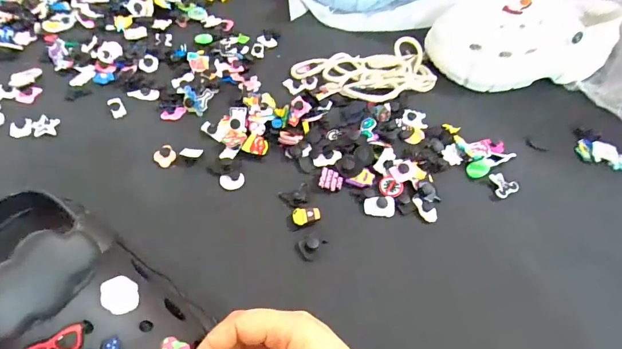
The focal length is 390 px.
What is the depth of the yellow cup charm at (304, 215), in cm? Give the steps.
Edges: (291, 217), (321, 217)
Physical span ≈ 2.9 cm
Span in the image = 321 - 291 = 30 px
Distance = focal length · physical span / span in the image = 390 · 2.9 / 30 = 37.7 cm
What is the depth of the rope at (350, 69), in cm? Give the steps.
Edges: (282, 85), (423, 51)
Physical span ≈ 19.1 cm
Span in the image = √((423 - 282)² + (85 - 51)²) = 145 px
Distance = focal length · physical span / span in the image = 390 · 19.1 / 145 = 51.4 cm
